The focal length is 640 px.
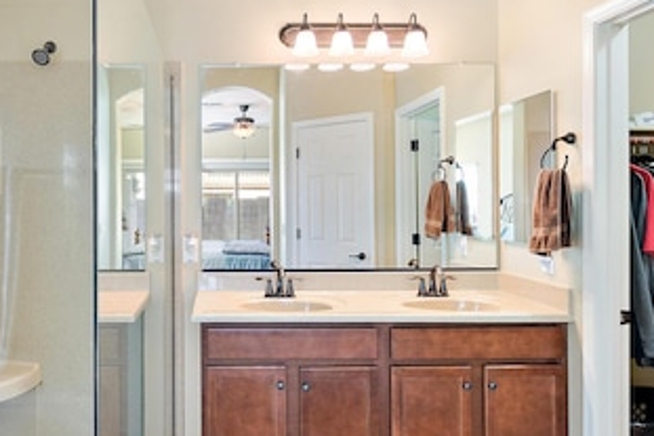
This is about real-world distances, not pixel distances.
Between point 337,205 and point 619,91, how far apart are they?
1.26m

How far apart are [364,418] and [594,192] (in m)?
1.22

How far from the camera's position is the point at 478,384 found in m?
2.73

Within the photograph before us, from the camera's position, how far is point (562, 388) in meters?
2.78

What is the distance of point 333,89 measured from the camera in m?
3.19

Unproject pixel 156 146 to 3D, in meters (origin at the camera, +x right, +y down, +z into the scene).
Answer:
(-0.67, -0.28, 2.40)

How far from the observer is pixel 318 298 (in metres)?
3.10

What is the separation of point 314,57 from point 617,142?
53.9 inches

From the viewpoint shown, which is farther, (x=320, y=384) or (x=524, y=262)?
(x=524, y=262)

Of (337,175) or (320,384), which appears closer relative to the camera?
(320,384)

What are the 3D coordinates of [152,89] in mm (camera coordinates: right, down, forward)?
(-683, -500, 2383)

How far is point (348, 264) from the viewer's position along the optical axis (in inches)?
127

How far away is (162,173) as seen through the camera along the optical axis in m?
2.57

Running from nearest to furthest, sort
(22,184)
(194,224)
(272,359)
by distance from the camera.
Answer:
(22,184) → (272,359) → (194,224)

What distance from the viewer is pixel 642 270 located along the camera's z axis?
8.67 feet

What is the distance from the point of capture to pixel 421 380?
8.84 feet

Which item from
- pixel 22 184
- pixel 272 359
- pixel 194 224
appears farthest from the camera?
pixel 194 224

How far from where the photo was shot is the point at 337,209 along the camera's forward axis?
126 inches

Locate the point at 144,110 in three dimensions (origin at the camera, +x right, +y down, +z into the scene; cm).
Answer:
(-65, -38, 217)

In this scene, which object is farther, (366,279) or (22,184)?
(366,279)

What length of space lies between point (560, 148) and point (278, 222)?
49.7 inches

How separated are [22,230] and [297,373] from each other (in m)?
1.36

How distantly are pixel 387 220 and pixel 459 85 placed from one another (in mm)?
749
